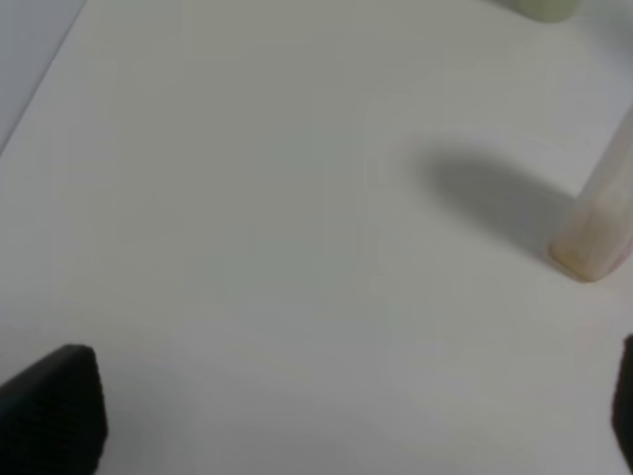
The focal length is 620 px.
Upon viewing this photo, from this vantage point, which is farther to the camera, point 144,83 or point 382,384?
point 144,83

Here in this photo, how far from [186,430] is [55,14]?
0.352 metres

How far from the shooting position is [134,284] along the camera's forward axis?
0.361m

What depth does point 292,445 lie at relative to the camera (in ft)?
0.992

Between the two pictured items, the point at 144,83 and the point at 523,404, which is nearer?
the point at 523,404

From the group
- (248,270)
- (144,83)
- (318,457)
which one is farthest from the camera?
(144,83)

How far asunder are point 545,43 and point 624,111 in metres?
0.095

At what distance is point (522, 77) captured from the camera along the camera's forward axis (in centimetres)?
49.6

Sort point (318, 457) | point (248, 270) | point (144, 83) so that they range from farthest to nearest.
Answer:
point (144, 83) → point (248, 270) → point (318, 457)

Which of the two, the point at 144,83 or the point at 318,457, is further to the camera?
the point at 144,83

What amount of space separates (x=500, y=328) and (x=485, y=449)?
71mm

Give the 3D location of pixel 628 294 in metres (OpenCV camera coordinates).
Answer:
(0.181, 0.033, 0.366)

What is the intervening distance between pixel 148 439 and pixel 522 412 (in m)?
0.186

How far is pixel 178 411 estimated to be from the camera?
1.024 ft

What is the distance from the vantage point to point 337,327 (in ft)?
1.134

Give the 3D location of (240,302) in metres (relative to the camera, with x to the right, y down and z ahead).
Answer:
(-0.044, 0.037, 0.355)

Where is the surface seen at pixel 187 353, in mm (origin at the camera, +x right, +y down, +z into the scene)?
(-69, 62, 333)

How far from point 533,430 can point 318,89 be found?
0.956 feet

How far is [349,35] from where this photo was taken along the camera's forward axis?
52.8 cm

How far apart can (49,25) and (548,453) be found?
451 millimetres

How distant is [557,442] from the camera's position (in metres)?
0.307

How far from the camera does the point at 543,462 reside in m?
0.301

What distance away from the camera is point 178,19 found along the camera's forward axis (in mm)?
534
